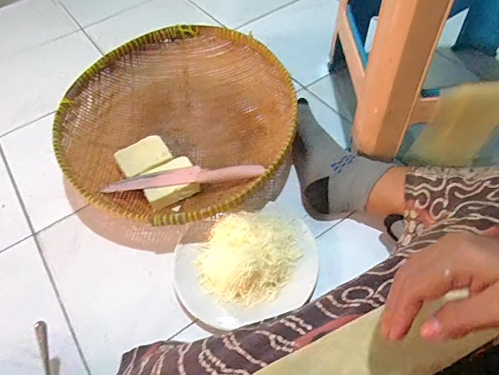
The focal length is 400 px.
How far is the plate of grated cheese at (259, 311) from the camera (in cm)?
60.2
